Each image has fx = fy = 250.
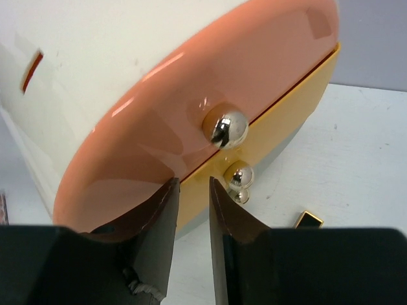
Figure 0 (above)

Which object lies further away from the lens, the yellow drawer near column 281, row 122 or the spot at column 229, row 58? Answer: The yellow drawer near column 281, row 122
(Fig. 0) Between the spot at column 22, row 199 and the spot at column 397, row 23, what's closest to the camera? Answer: The spot at column 397, row 23
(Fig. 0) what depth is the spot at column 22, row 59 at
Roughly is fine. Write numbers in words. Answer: Thirteen centimetres
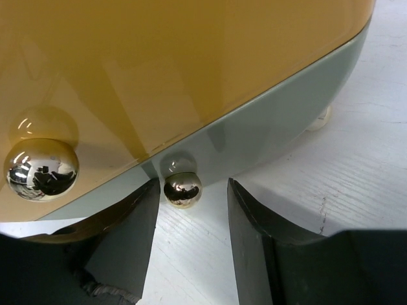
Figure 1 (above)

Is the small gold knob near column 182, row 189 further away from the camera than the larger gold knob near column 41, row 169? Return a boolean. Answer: True
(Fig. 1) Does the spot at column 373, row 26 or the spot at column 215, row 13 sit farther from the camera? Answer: The spot at column 373, row 26
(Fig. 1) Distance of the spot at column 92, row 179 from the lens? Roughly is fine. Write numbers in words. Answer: Thirteen centimetres
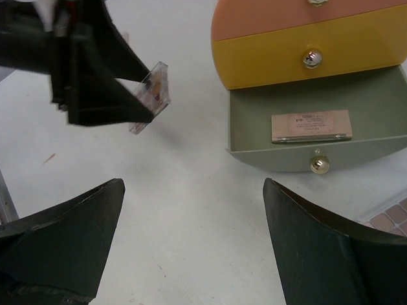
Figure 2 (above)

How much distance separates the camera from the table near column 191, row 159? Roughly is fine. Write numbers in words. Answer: Forty-three centimetres
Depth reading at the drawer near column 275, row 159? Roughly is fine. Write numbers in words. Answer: Thirty-two centimetres
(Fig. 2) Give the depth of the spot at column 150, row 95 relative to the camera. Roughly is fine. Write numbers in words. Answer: Thirty-one centimetres
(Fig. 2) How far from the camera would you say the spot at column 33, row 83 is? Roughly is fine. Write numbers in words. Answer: Sixty-eight centimetres
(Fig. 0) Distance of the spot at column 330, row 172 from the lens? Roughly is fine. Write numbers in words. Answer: Thirty-one centimetres
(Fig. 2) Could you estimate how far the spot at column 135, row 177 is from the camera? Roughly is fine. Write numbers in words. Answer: Forty-four centimetres
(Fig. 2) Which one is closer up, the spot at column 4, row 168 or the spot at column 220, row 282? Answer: The spot at column 220, row 282
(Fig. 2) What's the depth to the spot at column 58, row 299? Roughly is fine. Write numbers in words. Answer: Eight centimetres
